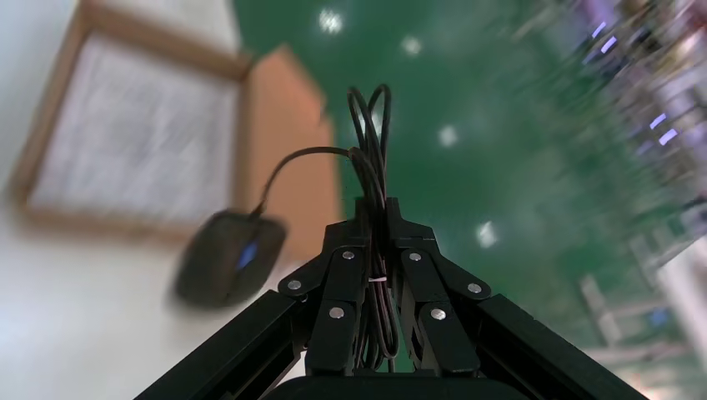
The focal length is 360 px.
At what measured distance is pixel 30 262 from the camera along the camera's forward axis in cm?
28.9

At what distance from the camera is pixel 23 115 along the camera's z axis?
1.059 ft

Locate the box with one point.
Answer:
(287,150)

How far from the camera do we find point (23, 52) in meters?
0.342

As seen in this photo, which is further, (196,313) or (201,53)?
(201,53)

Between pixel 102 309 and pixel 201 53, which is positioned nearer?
pixel 102 309

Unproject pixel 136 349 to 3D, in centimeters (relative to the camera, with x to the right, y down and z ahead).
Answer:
(-18.6, 12.3, 30.5)

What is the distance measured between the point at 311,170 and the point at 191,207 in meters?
0.147

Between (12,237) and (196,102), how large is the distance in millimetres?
210

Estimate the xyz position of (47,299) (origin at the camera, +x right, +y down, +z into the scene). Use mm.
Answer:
(-246, 76, 286)

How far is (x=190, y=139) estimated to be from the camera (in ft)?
1.288

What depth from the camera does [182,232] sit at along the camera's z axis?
0.323m

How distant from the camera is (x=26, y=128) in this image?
1.051 feet

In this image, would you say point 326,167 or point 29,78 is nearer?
point 29,78

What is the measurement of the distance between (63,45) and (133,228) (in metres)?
0.204

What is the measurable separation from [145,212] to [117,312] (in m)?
0.092

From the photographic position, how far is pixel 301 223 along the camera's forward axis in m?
0.409

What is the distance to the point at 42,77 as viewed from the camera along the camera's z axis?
0.342m

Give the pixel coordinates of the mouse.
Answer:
[227, 261]
